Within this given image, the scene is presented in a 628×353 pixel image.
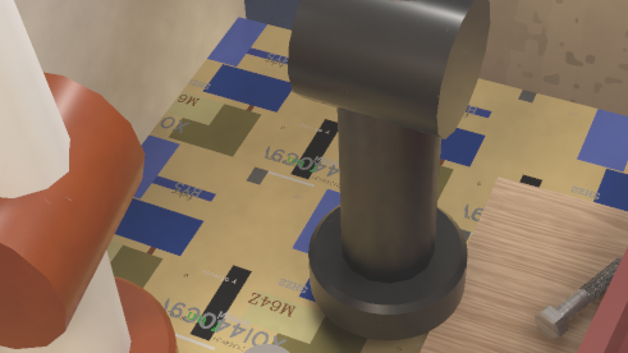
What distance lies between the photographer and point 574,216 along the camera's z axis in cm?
79.6

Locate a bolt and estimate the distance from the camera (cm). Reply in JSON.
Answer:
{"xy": [574, 303], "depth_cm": 72.7}

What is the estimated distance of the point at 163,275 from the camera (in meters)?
0.78

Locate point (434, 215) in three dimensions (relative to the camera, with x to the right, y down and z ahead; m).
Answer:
(0.072, 0.024, 0.701)

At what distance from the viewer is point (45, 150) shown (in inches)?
21.55

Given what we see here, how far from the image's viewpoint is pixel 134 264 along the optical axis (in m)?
0.78

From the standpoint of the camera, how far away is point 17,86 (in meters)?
0.52

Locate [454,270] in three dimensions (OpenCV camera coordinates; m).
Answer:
(0.087, 0.058, 0.723)

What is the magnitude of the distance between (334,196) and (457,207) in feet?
0.28

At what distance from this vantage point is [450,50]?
1.870 feet

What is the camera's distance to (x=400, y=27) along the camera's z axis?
58.0 centimetres

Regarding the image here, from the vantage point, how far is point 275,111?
88.2 centimetres
